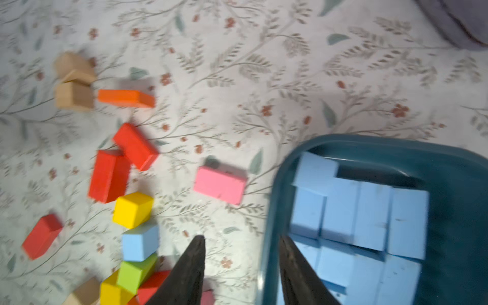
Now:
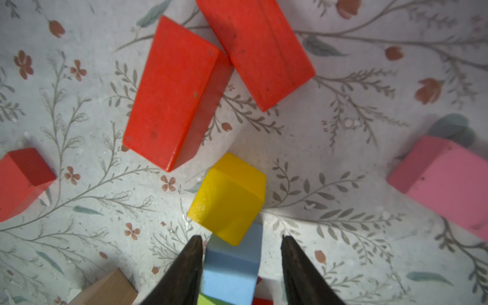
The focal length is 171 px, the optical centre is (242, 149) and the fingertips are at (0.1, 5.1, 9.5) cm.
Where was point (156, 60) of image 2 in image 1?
[97, 164]
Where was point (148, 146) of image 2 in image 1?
[97, 195]
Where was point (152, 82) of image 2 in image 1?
[97, 171]
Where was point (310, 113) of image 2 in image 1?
[163, 166]
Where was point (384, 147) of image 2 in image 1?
[193, 173]
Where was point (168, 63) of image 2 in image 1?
[100, 164]
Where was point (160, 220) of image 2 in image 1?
[113, 236]
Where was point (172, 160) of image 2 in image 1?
[106, 198]
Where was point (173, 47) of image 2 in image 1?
[101, 158]
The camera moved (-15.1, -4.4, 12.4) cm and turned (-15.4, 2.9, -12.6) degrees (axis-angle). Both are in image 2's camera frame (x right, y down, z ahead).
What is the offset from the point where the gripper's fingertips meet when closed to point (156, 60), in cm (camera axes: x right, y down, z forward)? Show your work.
In image 1: (97, 164)
Lens distortion: small
Without the rotation = (97, 164) rotated by (15.4, -2.9, 12.6) degrees = (81, 81)
Disparity in x = 81 - 156 = -75 px
Pixels from centre = 81 - 242 = -161 px
Depth = (focal length · move right - pixels from centre · move ahead) / disparity = (171 · (-15.1) - (-161) · 12.4) / (-75) = (-2582.1 - (-1996.4)) / (-75) = -585.7 / (-75) = 7.8 cm
Right of the camera ≈ -3.9 cm
Down from the camera ≈ -3.7 cm
From the fingertips = (right, down, depth) - fingertips = (-3.9, -3.7, 7.8) - (0.1, 5.1, 9.5) = (-4.0, -8.8, -1.7) cm
Between the fingers? no
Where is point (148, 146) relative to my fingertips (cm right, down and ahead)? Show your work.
In image 1: (97, 195)
Lens distortion: small
Without the rotation = (97, 195) rotated by (15.4, -2.9, 12.6) degrees = (81, 115)
Disparity in x = 81 - 148 = -67 px
Pixels from centre = 81 - 242 = -161 px
Depth = (focal length · move right - pixels from centre · move ahead) / disparity = (171 · (-15.1) - (-161) · 12.4) / (-67) = (-2582.1 - (-1996.4)) / (-67) = -585.7 / (-67) = 8.7 cm
Right of the camera = (x - centre x) · depth / focal length = (148 - 242) · 8.7 / 171 = -4.8 cm
Down from the camera = (y - centre y) · depth / focal length = (146 - 149) · 8.7 / 171 = -0.2 cm
From the fingertips = (right, down, depth) - fingertips = (-4.8, -0.2, 8.7) - (0.1, 5.1, 9.5) = (-4.9, -5.3, -0.8) cm
Between the fingers? no
